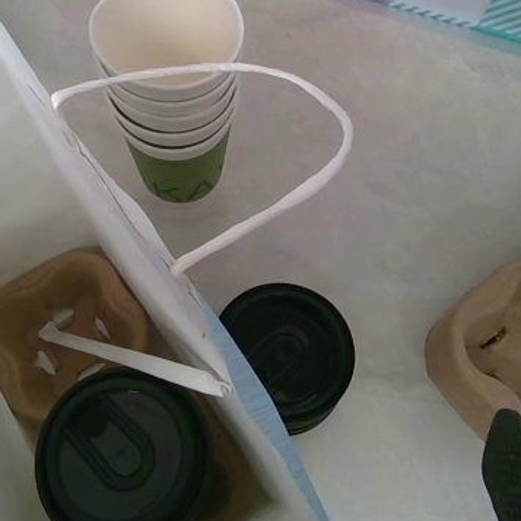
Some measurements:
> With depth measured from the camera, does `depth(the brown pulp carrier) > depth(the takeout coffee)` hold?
Yes.
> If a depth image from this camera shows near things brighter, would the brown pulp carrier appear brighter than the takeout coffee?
No.
